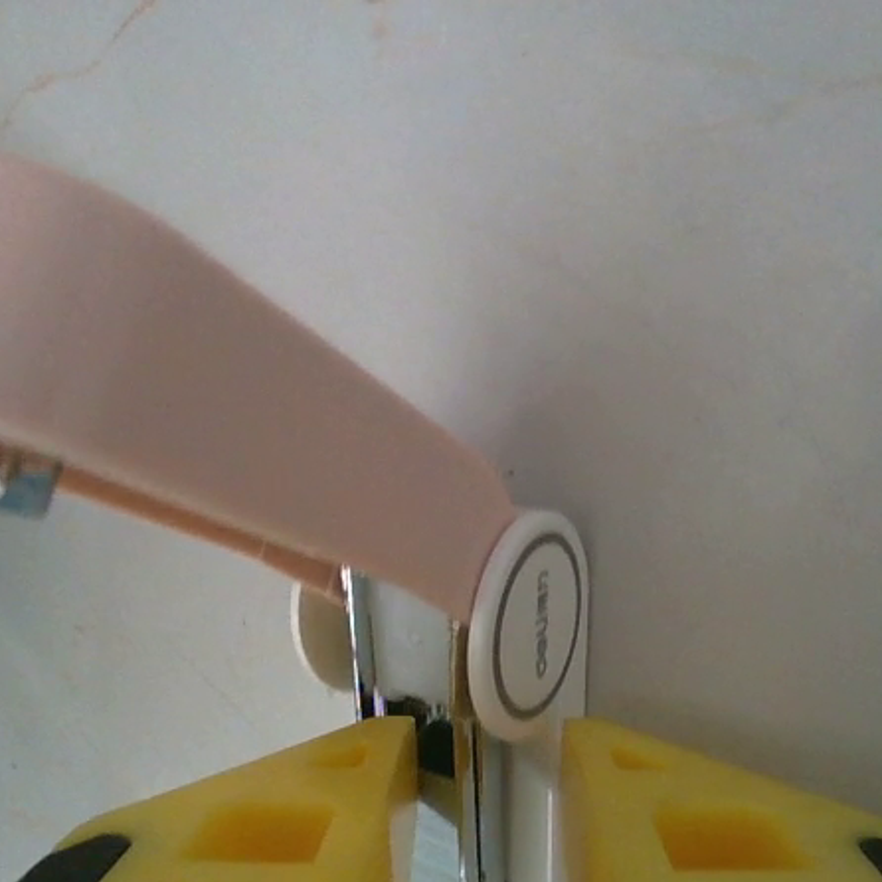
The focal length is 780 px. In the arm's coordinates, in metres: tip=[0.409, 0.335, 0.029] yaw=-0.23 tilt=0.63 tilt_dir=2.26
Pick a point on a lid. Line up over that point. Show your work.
Lid: pixel (167, 396)
Where the gripper would land: (489, 752)
Error right in the image ≈ 0.001 m
Error up in the image ≈ 0.042 m
Image right, in the arm's axes = (cos(yaw), sin(yaw)) = (cos(-0.23), sin(-0.23)) = (0.974, -0.228)
Image up, in the arm's axes = (-sin(yaw), cos(yaw)) = (0.228, 0.974)
Move = error right × image right + error up × image up = 0.001 × (0.974, -0.228) + 0.042 × (0.228, 0.974) = (0.011, 0.041) m
New position = tip + move = (0.409, 0.335) + (0.011, 0.041) = (0.420, 0.376) m
Length of the move = √(0.011² + 0.041²) = 0.042 m
Lined up to begin with (within 0.02 m)? 0.042 ≥ 0.02, so no
